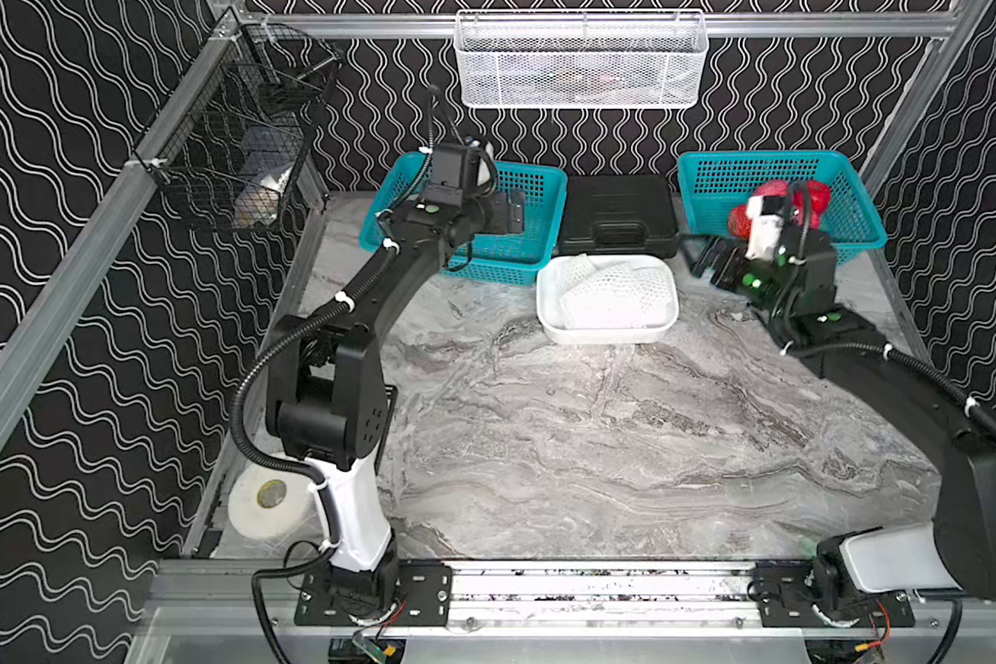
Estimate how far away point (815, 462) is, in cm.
87.7
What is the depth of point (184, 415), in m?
0.83
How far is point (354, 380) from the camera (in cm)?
49.2
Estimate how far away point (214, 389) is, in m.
0.91
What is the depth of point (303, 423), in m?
0.51
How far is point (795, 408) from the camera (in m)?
0.93
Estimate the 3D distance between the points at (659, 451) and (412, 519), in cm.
38.2
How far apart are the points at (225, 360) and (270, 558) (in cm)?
31.8
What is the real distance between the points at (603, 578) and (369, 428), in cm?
44.4
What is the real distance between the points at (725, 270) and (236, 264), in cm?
80.0
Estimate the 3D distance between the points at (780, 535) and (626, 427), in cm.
26.3
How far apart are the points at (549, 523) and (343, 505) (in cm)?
34.7
